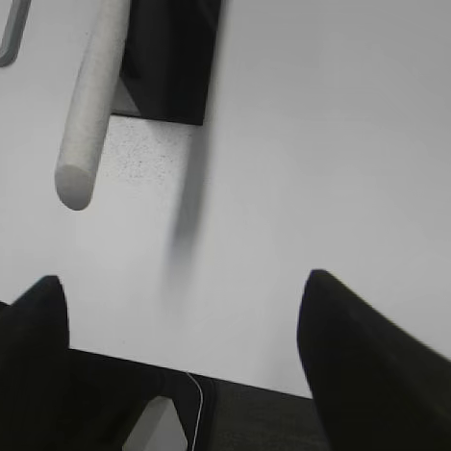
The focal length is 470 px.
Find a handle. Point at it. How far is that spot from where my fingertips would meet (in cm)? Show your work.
Where the fingertips would meet: pixel (184, 311), depth ~ 12.1 cm
Handle: pixel (98, 74), depth ~ 22.7 cm
Ahead = object depth - fingertip depth = 22.7 - 12.1 = 10.6 cm
Right of the fingertips ~ -4.2 cm
Down from the fingertips ~ -9.2 cm
Total distance = sqrt(ahead**2 + right**2 + down**2) = sqrt(10.6**2 + (-4.2)**2 + (-9.2)**2) = 14.7 cm
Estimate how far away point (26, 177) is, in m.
0.380
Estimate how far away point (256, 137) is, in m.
0.368
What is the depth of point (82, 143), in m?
0.219
